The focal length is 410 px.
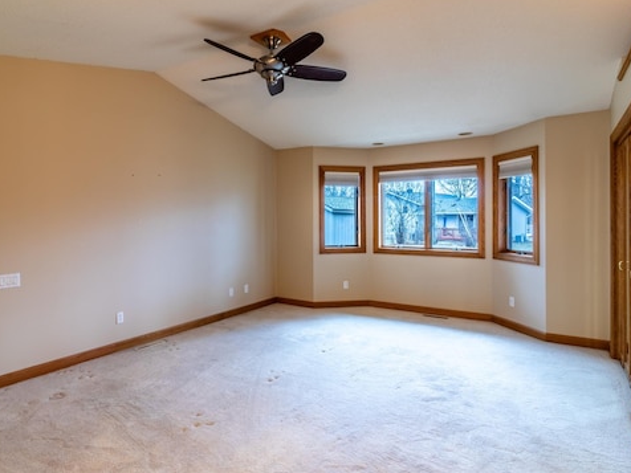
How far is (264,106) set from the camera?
16.1 feet

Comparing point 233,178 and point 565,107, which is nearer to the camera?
point 565,107

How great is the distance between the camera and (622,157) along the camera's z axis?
3.79 meters

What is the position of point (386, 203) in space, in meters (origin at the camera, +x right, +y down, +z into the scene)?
(1.09, -0.52, 6.37)

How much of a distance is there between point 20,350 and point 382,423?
121 inches

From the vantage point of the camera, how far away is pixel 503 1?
275 cm

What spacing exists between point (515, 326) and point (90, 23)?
530cm

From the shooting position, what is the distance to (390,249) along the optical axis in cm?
623

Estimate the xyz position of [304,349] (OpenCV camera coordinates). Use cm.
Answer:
(-12, 118, 435)

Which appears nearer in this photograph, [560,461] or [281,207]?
[560,461]

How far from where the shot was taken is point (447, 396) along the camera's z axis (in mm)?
3214

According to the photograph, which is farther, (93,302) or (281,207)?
(281,207)

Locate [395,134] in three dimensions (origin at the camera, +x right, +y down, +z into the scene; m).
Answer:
(1.06, -1.35, 5.42)

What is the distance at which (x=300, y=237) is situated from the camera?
6260 millimetres

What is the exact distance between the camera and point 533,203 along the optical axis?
4.81 m

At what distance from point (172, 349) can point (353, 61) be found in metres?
3.38

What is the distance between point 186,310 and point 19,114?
105 inches

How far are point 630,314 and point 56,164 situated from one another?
4958mm

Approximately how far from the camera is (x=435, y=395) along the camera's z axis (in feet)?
10.6

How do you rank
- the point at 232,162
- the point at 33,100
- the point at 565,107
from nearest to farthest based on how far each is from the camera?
the point at 33,100 < the point at 565,107 < the point at 232,162

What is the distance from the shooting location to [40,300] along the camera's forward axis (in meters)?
3.60

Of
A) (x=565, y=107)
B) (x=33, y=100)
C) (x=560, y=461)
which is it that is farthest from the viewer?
(x=565, y=107)

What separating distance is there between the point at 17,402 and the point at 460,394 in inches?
133
